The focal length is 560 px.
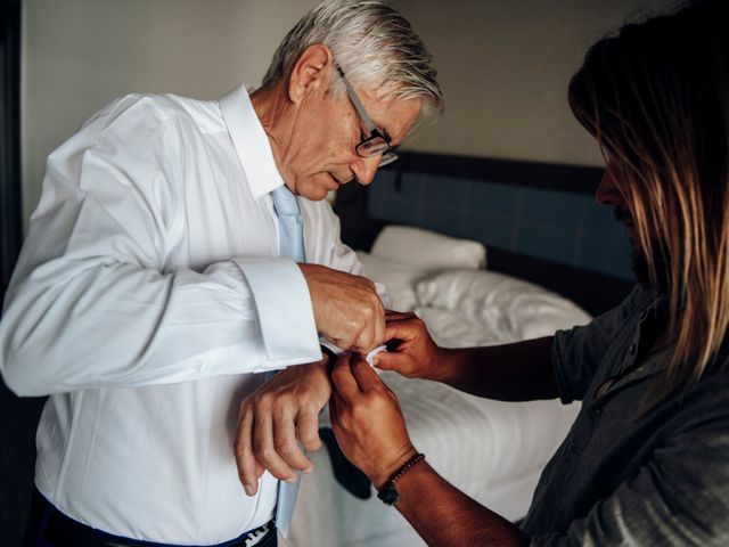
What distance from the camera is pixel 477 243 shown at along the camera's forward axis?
2.99m

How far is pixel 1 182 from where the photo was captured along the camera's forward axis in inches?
147

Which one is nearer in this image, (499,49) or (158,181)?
(158,181)

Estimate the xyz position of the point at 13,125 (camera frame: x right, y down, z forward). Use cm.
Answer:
(-228, -96, 365)

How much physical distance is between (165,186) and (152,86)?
3.29 metres

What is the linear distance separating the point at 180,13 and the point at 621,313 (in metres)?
3.58

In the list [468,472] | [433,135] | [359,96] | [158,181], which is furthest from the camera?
[433,135]

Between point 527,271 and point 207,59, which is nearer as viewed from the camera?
point 527,271

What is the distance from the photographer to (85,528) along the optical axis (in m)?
0.85

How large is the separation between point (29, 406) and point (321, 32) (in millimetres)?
2742

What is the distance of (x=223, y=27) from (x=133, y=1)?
0.56 m

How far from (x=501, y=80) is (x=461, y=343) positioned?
4.63ft

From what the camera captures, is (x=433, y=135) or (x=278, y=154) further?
(x=433, y=135)

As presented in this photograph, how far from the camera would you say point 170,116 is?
844mm

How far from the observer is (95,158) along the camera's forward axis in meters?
0.70

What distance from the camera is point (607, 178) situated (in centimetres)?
81

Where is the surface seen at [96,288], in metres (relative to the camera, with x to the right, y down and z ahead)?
(-0.29, 0.02, 0.61)

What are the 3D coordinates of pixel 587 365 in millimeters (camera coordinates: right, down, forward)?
(399, 164, 1009)

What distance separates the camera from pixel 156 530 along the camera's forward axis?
0.85m

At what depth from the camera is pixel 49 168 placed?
0.70m

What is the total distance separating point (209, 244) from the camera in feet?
2.83

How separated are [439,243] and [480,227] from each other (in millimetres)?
258

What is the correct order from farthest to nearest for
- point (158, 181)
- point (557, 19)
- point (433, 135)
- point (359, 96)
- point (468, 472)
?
point (433, 135) > point (557, 19) > point (468, 472) > point (359, 96) > point (158, 181)
